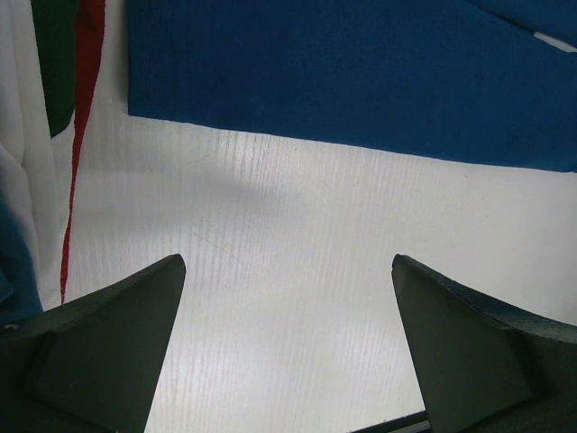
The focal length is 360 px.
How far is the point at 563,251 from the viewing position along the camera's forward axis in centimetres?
35.5

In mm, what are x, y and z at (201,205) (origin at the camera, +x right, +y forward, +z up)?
(-48, 189, 9)

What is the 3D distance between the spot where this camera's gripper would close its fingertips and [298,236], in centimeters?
7.2

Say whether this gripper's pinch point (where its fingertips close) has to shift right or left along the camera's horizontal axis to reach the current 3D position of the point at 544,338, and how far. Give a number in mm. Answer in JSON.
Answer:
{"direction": "right", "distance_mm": 47}

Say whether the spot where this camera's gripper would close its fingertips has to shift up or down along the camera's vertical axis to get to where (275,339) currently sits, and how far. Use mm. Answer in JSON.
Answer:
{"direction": "down", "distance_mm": 61}

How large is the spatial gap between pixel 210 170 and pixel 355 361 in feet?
0.612

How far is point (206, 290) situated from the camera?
0.673ft

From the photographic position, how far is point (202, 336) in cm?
21.3

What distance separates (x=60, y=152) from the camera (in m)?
0.132

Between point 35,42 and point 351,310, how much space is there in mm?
227

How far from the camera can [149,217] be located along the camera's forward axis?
0.180m

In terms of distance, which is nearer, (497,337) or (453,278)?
(497,337)

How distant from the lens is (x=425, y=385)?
11.5cm

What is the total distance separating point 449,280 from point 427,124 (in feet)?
0.503

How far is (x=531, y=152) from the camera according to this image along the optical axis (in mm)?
284

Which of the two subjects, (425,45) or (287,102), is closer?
(287,102)

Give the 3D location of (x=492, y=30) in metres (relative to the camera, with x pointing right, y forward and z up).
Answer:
(0.134, 0.233, 0.128)

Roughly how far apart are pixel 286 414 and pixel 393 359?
0.326ft

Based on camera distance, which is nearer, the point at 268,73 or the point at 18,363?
the point at 18,363

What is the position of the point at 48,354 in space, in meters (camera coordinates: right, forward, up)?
(-0.047, 0.067, -0.026)

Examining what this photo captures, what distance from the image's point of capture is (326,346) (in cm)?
25.8

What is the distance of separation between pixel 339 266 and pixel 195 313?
0.098m

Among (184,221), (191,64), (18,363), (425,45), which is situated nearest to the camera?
(18,363)

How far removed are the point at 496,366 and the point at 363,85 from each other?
17.1 centimetres

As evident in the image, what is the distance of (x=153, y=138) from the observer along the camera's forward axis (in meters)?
0.170

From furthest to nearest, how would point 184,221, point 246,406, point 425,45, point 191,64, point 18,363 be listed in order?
point 246,406, point 425,45, point 184,221, point 191,64, point 18,363

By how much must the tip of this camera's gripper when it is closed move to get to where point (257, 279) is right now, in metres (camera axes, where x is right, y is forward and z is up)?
(-0.019, 0.068, -0.018)
